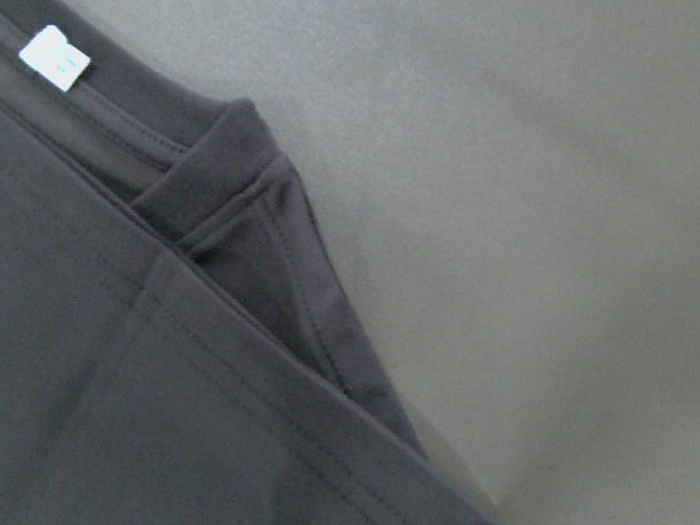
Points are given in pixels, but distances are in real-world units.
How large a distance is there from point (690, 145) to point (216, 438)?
5.83 inches

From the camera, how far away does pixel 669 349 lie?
145 mm

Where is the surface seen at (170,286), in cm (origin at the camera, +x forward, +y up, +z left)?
(15.6, -0.7, 5.0)

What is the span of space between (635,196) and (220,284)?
4.47 inches

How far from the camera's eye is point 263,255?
15.4 cm

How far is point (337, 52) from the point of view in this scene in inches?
6.07

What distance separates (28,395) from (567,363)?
154 mm

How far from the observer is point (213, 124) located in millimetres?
155

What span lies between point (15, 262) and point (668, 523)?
7.60 inches

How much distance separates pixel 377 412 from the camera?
0.151m

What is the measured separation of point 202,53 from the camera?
0.159m

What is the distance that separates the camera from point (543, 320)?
14.8 centimetres

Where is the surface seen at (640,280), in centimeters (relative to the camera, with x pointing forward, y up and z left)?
(14.6, -0.5, -7.5)

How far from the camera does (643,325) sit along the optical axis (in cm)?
14.5

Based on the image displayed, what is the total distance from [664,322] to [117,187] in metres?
0.153

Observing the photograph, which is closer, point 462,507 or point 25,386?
point 462,507

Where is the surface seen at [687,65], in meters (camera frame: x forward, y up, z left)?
(0.144, 0.051, -0.087)

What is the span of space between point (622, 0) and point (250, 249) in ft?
0.390

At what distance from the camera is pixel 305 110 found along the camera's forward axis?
155 mm
